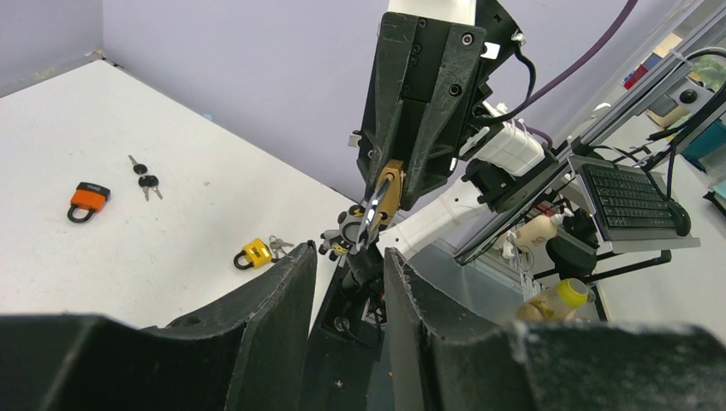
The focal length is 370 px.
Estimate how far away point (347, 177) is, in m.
0.954
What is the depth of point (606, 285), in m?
2.677
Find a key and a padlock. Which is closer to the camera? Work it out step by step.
Key: at (139, 169), depth: about 70.7 cm
Padlock: at (92, 194), depth: about 61.1 cm
Depths: 61.1 < 70.7
Answer: padlock
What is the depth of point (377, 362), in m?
0.675
